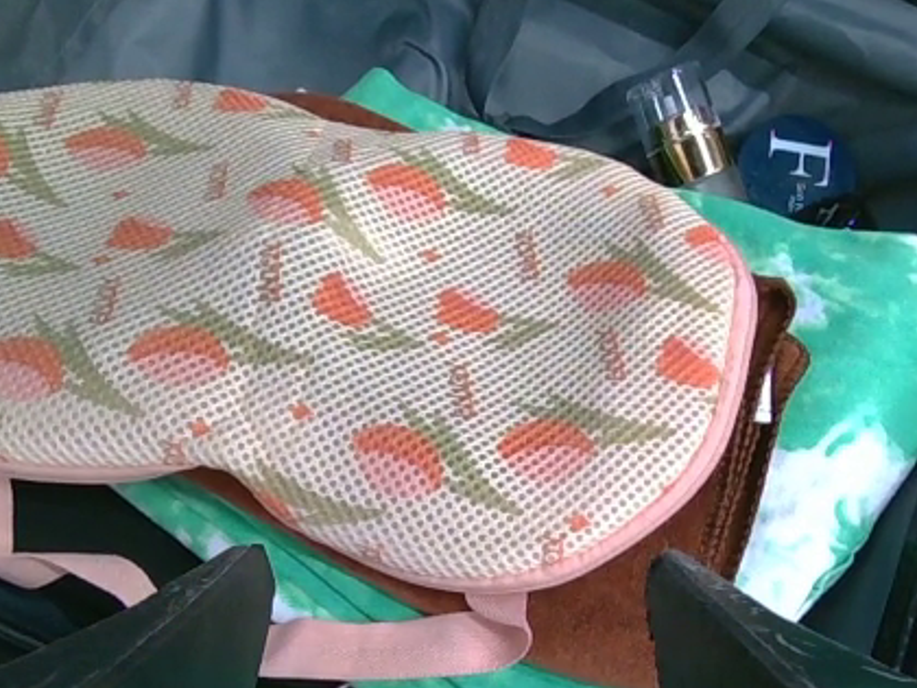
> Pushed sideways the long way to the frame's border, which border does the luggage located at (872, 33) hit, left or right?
left
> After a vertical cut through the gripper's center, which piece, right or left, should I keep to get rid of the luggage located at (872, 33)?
left
